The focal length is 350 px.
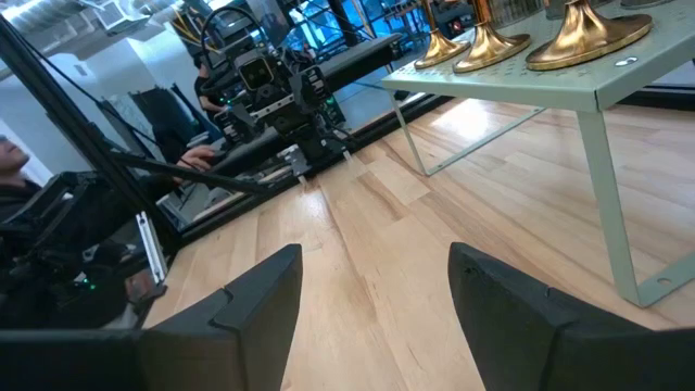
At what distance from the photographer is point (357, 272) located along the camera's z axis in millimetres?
395

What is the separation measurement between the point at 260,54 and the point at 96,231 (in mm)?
501

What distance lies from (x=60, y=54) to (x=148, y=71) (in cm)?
86.4

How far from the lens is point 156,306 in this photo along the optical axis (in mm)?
558

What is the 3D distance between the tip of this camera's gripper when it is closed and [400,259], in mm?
278

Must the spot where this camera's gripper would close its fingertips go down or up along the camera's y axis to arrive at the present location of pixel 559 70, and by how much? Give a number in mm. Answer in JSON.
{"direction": "up", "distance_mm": 98}

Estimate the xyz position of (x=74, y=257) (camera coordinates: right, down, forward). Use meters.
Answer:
(-0.555, 0.119, 0.715)

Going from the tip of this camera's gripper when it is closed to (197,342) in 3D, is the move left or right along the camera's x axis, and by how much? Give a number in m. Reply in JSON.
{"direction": "left", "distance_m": 0.030}

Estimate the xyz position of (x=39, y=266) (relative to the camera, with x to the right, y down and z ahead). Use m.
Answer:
(-0.593, 0.130, 0.677)

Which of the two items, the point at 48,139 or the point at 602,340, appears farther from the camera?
the point at 48,139

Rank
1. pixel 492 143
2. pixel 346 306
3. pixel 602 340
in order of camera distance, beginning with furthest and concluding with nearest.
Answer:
pixel 492 143
pixel 346 306
pixel 602 340

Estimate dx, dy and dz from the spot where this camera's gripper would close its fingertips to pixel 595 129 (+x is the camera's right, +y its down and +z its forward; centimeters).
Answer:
(12.1, -5.5, 7.4)

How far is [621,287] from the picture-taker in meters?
0.231

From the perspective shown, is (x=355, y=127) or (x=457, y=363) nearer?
(x=457, y=363)

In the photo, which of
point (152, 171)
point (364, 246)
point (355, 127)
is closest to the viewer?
point (364, 246)

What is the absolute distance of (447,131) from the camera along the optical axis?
615 millimetres

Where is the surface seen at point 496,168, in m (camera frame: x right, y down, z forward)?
(0.192, -0.039, 0.443)

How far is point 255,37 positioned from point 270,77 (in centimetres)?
8.1

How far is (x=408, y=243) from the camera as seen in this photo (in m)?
0.395

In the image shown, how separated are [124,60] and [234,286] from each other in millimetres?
4916

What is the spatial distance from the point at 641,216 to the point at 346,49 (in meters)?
1.246

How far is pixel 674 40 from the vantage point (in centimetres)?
17.3

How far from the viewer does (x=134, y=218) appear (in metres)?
0.716

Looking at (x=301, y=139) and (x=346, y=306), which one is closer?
(x=346, y=306)

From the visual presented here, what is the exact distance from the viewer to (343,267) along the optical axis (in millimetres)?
413

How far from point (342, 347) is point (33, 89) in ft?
2.253

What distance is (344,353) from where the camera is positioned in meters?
0.304
